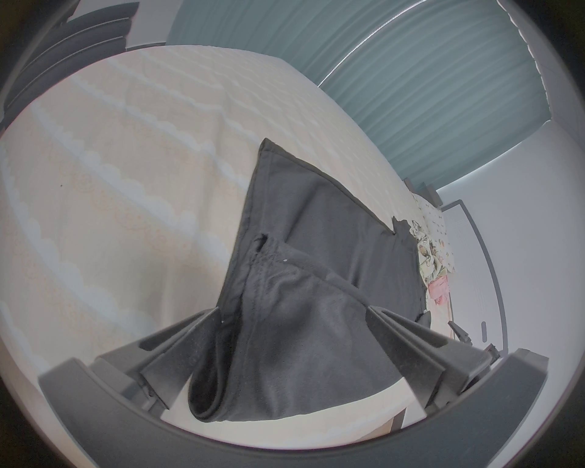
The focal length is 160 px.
For this image, determine the depth of the point at (197, 255). Answer: 4.2 inches
Estimate how far from the lens the point at (379, 139) is. Answer: 51.9 inches
camera to the point at (266, 261) distance pls Answer: 5.2 inches
need distance the point at (197, 255) to the point at (389, 109) Answer: 69.8 inches
What distance separates the point at (347, 200) from the camera? Answer: 10.7 inches
Report the depth value at the point at (396, 170). Answer: 60.8 inches
Distance of the point at (389, 109) from the lens? Answer: 41.6 inches
Check whether the distance from the camera to the point at (232, 163) exceeds 20 inches. True or false? Answer: false
